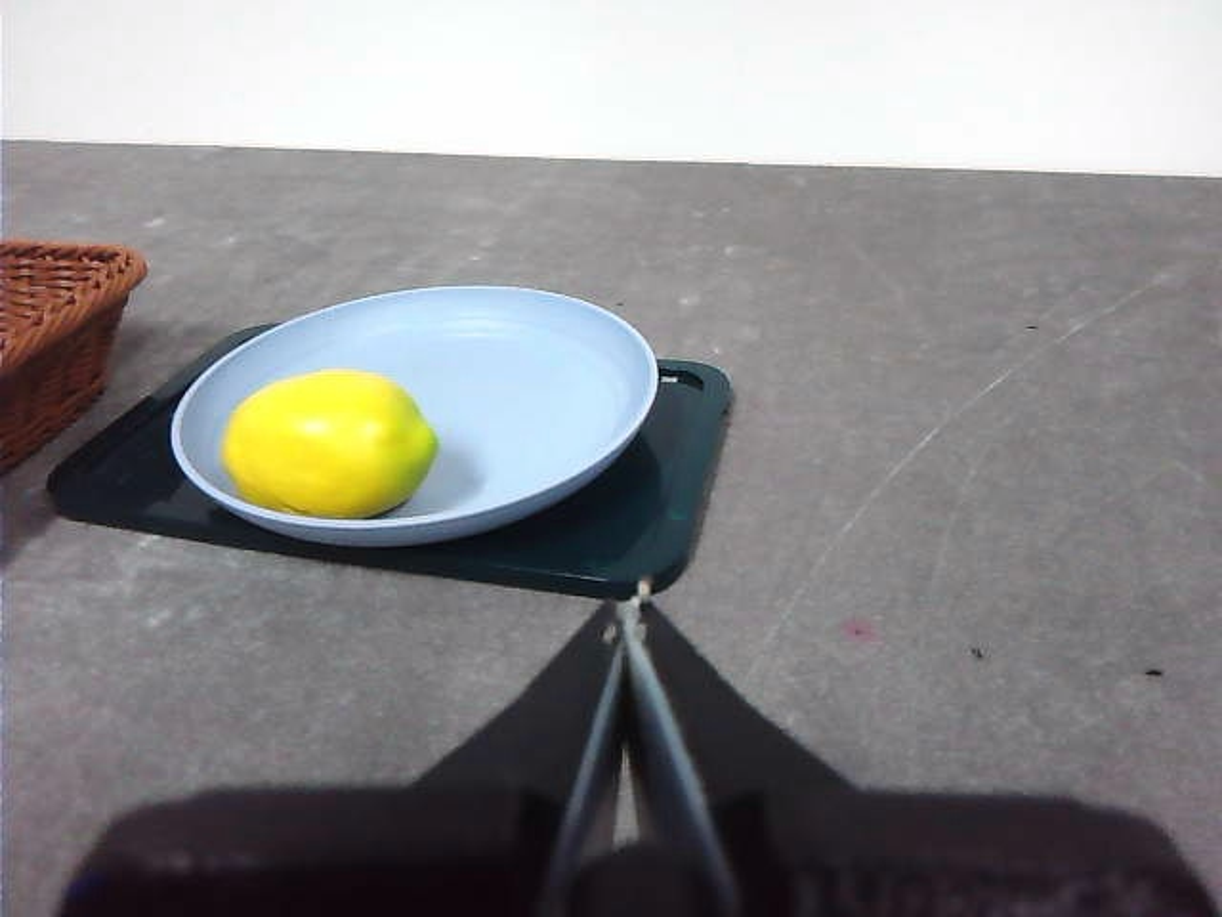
How wide is the lemon at (337, 444), for grasping purposes?
Answer: around 7.6 cm
Work out which of the plate at (531, 383) and the black tray at (631, 524) is closer to the camera.
Answer: the black tray
What's the range from the camera to the basket at (58, 363)?
Answer: around 37.4 cm
The lemon at (337, 444) to the basket at (58, 363), how far?
Answer: around 16.9 cm
Give the 3D distance separating the plate at (531, 383) and the black tray at (631, 524).
Answer: around 10.8 cm
